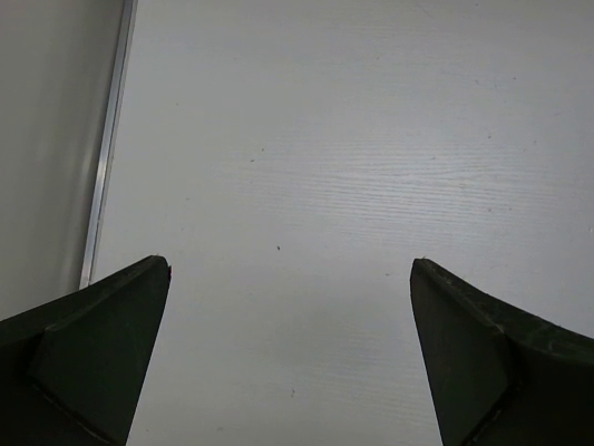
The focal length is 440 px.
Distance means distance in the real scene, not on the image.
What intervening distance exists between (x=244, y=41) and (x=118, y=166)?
0.638 feet

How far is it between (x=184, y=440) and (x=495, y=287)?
33.0 cm

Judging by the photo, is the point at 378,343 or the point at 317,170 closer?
the point at 378,343

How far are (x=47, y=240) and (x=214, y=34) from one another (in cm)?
28.9

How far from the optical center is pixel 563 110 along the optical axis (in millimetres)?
419

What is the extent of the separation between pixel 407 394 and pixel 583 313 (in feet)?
0.57

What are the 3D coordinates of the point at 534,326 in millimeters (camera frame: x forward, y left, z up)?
(86, -47, -21)

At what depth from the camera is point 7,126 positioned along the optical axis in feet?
1.34

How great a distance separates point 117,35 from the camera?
1.744ft

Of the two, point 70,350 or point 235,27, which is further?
point 235,27

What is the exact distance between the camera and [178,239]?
1.494 feet

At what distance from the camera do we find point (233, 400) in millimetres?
422

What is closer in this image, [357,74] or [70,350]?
[70,350]

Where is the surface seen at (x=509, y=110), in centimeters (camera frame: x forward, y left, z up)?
(42.6, -21.1, 11.1)

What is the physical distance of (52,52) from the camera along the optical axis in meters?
0.46

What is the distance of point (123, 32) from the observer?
1.725ft

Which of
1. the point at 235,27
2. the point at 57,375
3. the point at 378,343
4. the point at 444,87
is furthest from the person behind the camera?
the point at 235,27

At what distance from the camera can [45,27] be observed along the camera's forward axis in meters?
0.44

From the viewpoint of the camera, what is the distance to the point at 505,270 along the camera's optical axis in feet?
1.33

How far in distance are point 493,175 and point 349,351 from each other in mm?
218

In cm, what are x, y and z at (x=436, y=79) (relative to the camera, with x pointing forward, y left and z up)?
(44.2, -14.2, 14.6)

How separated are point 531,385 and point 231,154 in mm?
418

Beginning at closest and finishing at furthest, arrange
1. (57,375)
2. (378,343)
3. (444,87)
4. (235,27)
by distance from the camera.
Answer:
1. (57,375)
2. (378,343)
3. (444,87)
4. (235,27)
